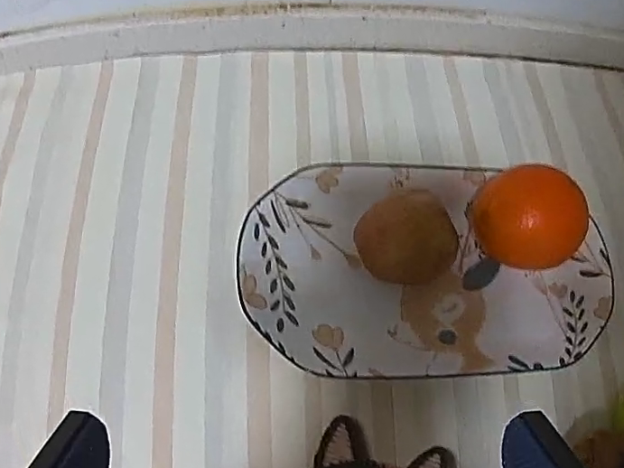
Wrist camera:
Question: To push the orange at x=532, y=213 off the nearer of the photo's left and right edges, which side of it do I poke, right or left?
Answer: left

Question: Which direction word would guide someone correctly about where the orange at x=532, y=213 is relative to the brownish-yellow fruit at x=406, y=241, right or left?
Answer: right

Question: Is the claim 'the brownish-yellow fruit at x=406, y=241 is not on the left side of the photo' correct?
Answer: yes

